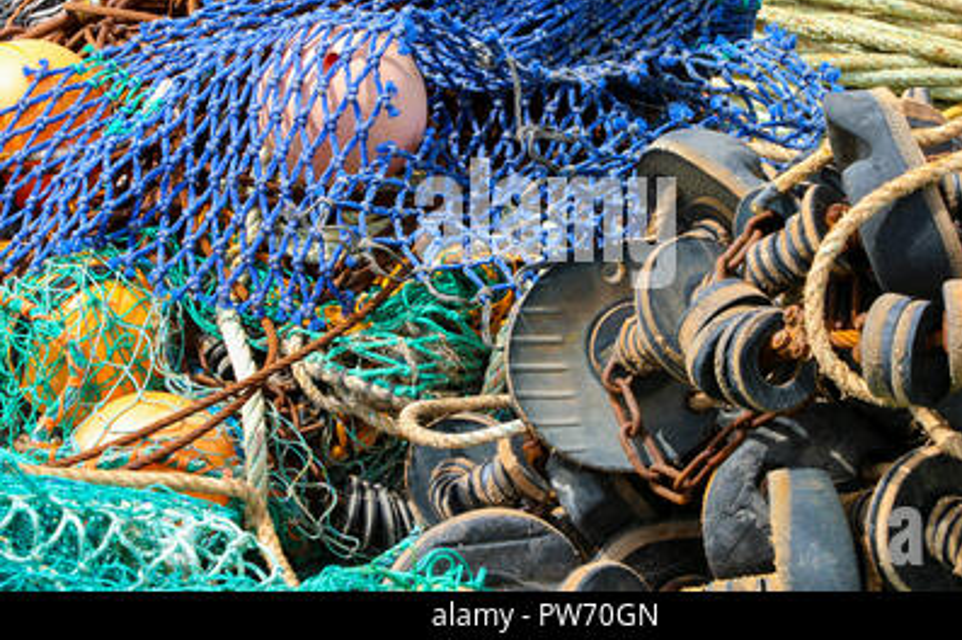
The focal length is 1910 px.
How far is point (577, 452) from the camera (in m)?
2.735
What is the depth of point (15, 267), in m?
3.175
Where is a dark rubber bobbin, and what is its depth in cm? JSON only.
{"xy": [575, 379], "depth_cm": 281.8}
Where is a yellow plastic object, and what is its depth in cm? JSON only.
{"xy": [153, 413], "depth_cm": 300.4}
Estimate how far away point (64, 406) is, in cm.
306.7
